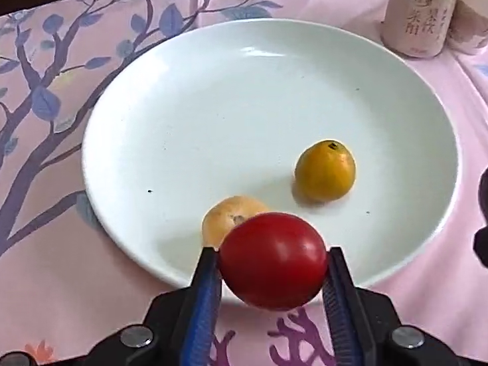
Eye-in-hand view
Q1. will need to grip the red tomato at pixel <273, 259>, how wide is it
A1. 3.0cm

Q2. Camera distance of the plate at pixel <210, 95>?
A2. 32.3cm

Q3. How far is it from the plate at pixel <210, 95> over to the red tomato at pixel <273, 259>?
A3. 23.6cm

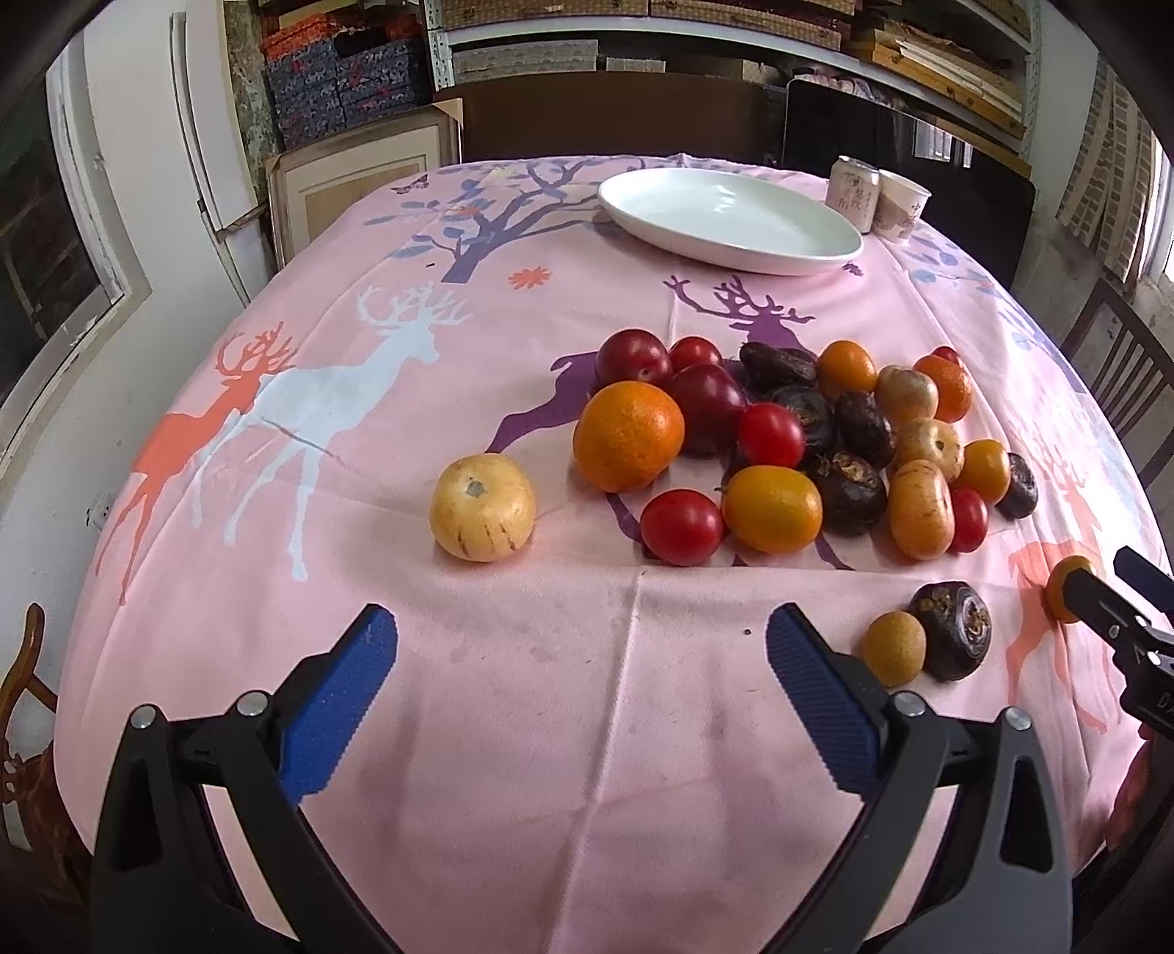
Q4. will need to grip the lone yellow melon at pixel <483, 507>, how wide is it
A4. 3.9cm

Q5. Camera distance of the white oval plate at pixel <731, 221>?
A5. 38.2cm

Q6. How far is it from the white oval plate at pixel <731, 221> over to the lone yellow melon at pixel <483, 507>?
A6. 40.0cm

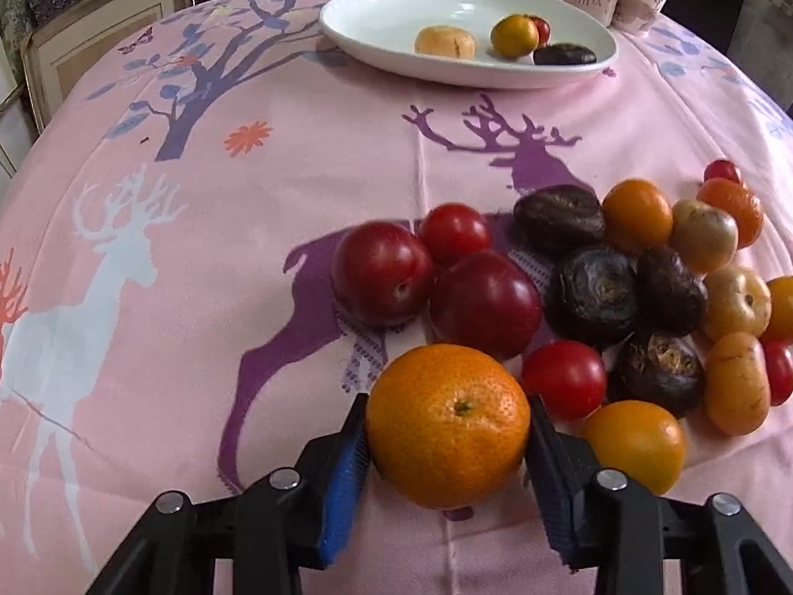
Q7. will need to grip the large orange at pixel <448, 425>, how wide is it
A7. 4.3cm

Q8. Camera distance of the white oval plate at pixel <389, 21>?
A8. 29.9cm

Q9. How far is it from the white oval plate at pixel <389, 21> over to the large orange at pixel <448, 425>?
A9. 36.5cm

